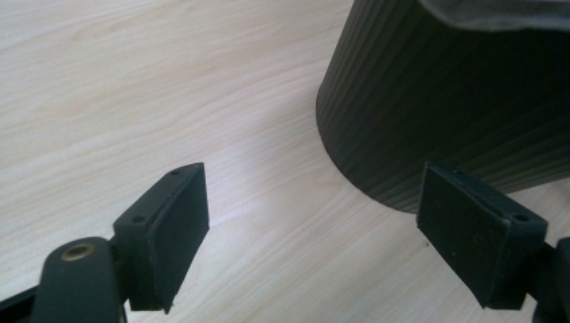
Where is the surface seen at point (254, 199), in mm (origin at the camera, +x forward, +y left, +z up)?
(246, 25, -33)

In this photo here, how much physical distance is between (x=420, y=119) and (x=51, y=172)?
10.34 inches

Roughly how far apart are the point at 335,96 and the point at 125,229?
8.16 inches

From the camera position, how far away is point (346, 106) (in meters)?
0.226

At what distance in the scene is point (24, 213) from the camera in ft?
0.668

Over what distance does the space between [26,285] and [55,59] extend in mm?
189

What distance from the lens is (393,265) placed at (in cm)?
24.8

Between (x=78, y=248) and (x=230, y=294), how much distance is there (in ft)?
0.558

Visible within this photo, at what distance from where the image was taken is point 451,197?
8.2 centimetres

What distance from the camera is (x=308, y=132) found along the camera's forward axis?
0.285 m

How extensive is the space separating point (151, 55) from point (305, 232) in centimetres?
22.3

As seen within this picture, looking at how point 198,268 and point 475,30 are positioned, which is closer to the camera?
point 475,30

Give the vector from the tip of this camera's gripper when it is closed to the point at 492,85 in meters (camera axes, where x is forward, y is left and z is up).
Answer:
(0.017, -0.083, 0.040)

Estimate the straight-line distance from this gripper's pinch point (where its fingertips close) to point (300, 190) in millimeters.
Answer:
147

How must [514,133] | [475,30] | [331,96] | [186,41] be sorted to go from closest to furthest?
[475,30] < [514,133] < [331,96] < [186,41]

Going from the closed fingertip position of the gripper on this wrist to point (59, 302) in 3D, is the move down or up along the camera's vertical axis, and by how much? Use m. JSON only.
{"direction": "down", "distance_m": 0.017}

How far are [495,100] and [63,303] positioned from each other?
16.7 centimetres

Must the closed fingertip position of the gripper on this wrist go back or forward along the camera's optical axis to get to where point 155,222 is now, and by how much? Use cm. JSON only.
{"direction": "back", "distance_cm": 4.8}

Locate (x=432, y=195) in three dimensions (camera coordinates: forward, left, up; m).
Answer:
(0.090, -0.046, -0.011)

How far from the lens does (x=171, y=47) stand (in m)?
0.292

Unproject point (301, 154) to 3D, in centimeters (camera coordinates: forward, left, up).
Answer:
(27.4, -1.7, 0.6)

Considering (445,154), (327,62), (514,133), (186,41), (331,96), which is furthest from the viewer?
(327,62)

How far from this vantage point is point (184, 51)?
29.3 centimetres

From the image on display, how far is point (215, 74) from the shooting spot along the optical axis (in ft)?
0.953

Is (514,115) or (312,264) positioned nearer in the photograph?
(514,115)

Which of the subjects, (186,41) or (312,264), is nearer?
(312,264)

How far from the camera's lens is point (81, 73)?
25.8 cm
